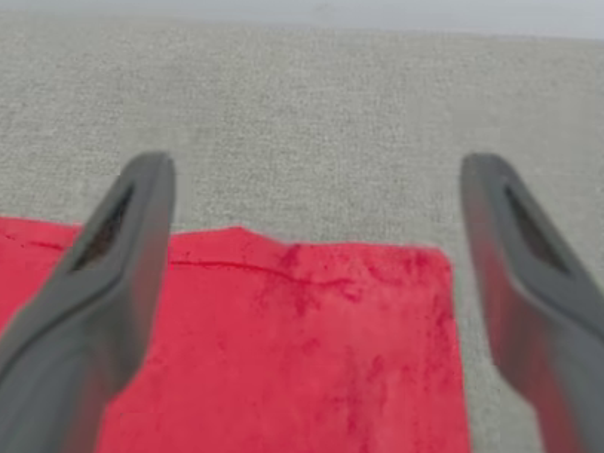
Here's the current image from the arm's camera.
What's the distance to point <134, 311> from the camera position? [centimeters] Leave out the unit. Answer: 8.6
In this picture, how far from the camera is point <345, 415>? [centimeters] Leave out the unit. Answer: 25.8
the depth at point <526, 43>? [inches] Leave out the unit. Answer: 17.8
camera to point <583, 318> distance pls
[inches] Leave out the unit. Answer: 3.1
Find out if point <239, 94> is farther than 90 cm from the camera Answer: no
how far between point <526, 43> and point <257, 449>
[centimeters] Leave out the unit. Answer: 31.9
